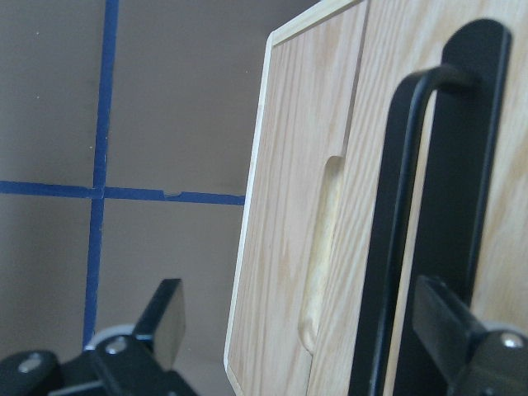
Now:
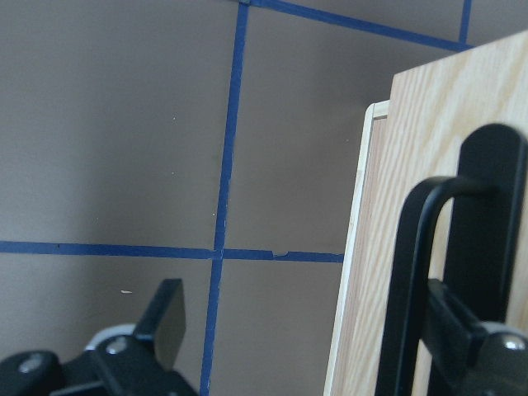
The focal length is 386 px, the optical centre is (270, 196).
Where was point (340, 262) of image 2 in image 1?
[241, 204]
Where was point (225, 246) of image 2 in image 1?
[107, 184]
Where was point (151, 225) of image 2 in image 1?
[13, 157]
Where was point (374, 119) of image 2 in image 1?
[273, 47]
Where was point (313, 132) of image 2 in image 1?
[208, 60]
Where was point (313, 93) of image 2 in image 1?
[207, 15]
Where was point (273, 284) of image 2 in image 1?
[165, 227]
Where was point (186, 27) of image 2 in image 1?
out of view
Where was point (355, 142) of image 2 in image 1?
[255, 74]
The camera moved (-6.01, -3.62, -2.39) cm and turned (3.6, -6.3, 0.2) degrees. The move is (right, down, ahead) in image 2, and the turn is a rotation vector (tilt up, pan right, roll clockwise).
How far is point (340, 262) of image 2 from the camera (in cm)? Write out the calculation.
Match in image 1: (241, 204)
Lens distortion: small
With the camera's turn undone = (241, 204) rotated by (-3.6, 6.3, -0.2) degrees = (284, 228)
Shift in x = 284 - 340 = -56 px
Pixels from centre = 284 - 270 = 14 px
Depth = (focal length · move right - pixels from centre · move ahead) / shift = (386 · (-6.01) - 14 · (-2.39)) / (-56) = (-2319.86 - (-33.46)) / (-56) = -2286.4 / (-56) = 40.8 cm
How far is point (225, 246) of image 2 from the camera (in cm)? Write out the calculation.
Match in image 1: (107, 184)
Lens distortion: small
With the camera's turn undone = (107, 184) rotated by (-3.6, 6.3, -0.2) degrees = (155, 209)
Shift in x = 155 - 225 = -70 px
Pixels from centre = 155 - 270 = -115 px
Depth = (focal length · move right - pixels from centre · move ahead) / shift = (386 · (-6.01) - (-115) · (-2.39)) / (-70) = (-2319.86 - 274.85) / (-70) = -2594.71 / (-70) = 37.1 cm
